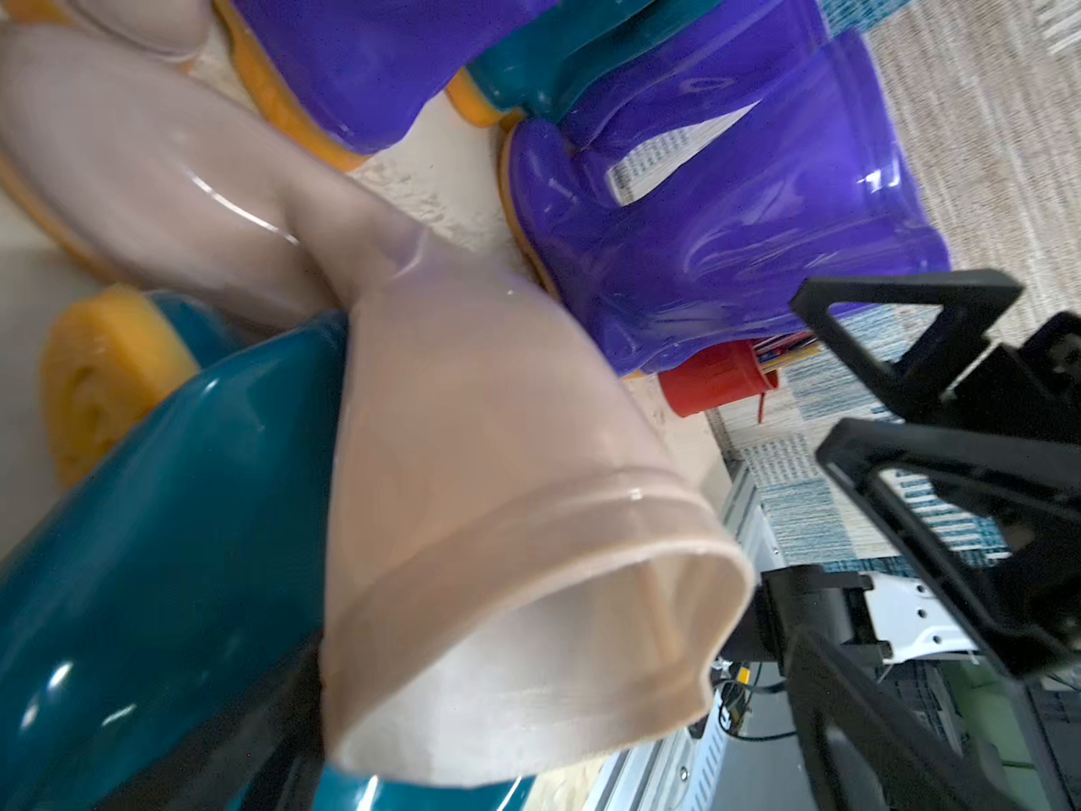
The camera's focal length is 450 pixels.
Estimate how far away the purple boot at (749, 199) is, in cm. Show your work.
Physical span ≈ 26.8 cm
Endpoints: (538, 262), (901, 155)
Apparent span = √((901 - 538)² + (262 - 155)²) = 378 px
Distance = focal length · physical span / apparent span = 450 · 26.8 / 378 = 31.9 cm
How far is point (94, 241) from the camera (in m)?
0.174
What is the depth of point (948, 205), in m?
0.532
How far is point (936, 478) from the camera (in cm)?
12.7
